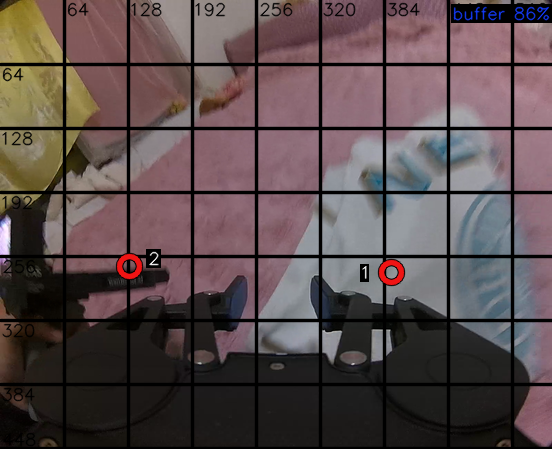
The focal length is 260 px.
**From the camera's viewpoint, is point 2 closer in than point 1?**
no

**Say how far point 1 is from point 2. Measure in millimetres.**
474 mm

